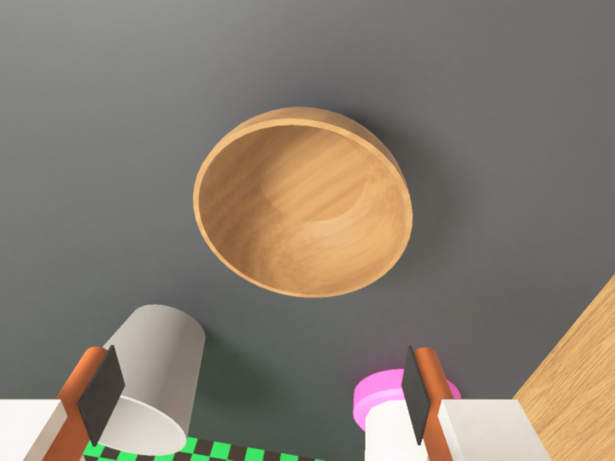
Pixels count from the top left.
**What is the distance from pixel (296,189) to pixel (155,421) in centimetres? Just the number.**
21.9

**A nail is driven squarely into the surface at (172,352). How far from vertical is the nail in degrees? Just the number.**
81

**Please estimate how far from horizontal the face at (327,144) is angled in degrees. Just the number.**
0

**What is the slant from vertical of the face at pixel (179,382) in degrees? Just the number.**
9

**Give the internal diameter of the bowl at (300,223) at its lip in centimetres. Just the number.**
9.4

